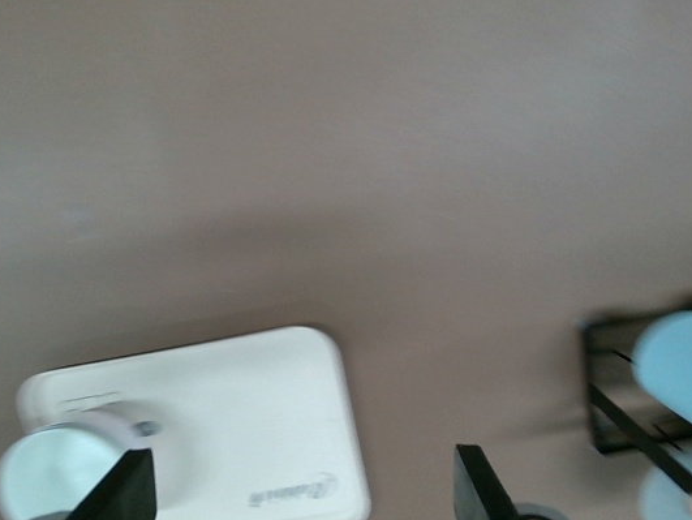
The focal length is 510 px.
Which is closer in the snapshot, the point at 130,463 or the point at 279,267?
the point at 130,463

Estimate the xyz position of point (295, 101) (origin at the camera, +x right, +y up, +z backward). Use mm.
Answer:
(-44, 137, -435)

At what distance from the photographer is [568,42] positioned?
42.4 cm

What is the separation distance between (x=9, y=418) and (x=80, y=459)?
8.7 cm

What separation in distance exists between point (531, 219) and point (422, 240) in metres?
0.098

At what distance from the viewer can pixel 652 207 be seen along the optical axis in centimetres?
44.9

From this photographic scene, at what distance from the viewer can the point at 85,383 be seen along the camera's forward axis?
19.00 inches

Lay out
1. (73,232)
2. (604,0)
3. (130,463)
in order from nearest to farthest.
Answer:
(130,463)
(604,0)
(73,232)

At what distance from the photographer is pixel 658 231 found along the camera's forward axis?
0.453 m

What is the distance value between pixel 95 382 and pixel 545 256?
0.441m

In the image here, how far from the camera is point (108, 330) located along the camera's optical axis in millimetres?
474

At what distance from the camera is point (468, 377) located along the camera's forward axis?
1.575ft

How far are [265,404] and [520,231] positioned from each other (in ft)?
0.946

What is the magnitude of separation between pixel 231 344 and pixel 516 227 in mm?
284

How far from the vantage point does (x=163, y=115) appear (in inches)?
17.24

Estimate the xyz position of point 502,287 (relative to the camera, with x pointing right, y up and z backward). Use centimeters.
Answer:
(14.3, -2.5, -46.4)

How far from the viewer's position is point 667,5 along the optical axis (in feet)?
1.373

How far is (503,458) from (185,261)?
1.184ft

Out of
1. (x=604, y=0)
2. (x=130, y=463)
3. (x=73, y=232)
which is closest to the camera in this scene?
(x=130, y=463)

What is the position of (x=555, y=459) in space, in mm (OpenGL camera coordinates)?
(206, -196, -495)

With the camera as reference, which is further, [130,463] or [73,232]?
[73,232]

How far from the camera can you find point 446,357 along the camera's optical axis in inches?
18.77

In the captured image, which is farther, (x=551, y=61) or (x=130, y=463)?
(x=551, y=61)
